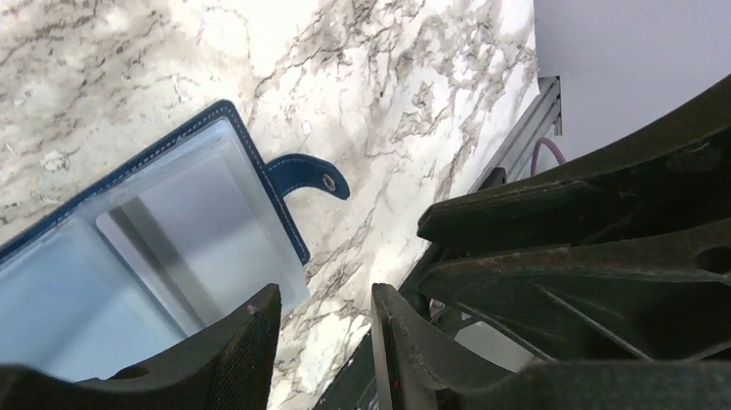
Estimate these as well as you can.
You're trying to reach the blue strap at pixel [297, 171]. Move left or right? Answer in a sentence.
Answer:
The blue strap at pixel [297, 171] is positioned to the gripper's left.
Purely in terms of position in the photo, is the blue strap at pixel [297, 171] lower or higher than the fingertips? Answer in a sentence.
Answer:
In the photo, the blue strap at pixel [297, 171] appears higher than the fingertips.
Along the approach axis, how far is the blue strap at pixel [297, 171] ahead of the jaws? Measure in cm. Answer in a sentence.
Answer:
Counting only the direction the gripper points, the blue strap at pixel [297, 171] is ahead of the jaw tips by 10.3 cm.
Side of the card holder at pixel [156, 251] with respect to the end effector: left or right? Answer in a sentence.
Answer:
The card holder at pixel [156, 251] lies to the gripper's left.
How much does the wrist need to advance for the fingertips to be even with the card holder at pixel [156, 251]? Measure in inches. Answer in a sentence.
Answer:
Along the gripper's pointing direction, the card holder at pixel [156, 251] lies ahead of the fingertips by 1.1 in.
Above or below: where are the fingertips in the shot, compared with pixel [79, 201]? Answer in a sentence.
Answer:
In the shot, the fingertips are below pixel [79, 201].
